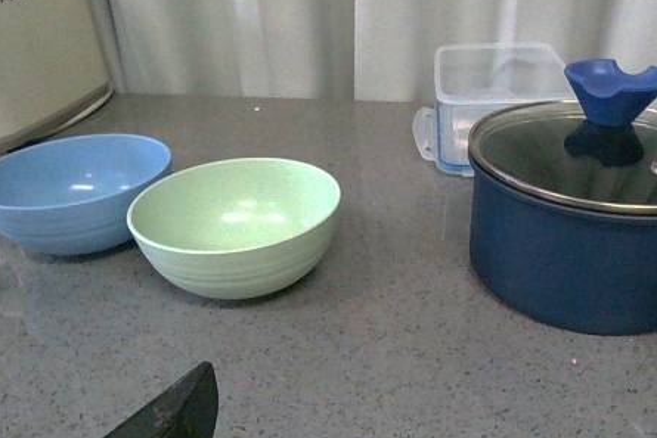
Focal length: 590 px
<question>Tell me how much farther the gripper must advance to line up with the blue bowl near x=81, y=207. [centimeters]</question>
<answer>27.3 centimetres</answer>
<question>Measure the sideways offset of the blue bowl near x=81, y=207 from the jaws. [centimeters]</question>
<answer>22.0 centimetres to the left</answer>
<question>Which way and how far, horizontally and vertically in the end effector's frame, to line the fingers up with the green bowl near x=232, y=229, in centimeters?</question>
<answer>13.5 centimetres to the left / 14.0 centimetres down</answer>
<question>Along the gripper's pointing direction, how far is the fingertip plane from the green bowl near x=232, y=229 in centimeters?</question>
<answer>31.3 centimetres</answer>
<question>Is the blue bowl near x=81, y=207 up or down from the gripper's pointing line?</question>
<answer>down</answer>
